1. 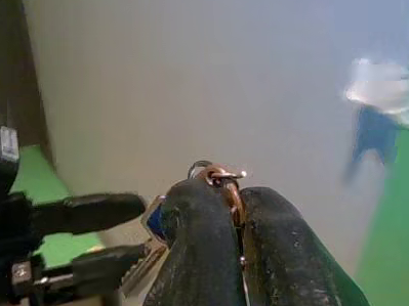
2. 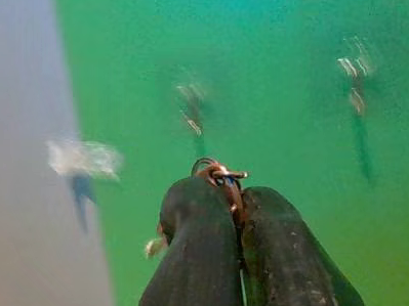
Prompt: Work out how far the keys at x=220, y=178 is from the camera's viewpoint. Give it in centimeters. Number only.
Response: 10.3

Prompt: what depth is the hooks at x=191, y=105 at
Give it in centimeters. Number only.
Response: 24.8

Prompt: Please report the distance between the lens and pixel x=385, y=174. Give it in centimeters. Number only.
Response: 22.2

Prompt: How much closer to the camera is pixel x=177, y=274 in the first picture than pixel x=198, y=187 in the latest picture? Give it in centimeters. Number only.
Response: 2.6

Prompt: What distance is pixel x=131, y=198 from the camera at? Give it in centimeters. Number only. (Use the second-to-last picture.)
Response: 28.0

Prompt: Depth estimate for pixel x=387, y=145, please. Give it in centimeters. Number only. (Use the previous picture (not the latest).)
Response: 23.4

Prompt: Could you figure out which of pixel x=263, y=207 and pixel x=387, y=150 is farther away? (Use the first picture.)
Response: pixel x=387, y=150

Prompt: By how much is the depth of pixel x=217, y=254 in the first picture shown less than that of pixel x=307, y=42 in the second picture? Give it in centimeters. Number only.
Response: 15.1

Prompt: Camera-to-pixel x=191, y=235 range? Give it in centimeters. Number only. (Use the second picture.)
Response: 7.1

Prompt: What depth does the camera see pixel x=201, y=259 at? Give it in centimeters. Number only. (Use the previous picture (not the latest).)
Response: 6.4

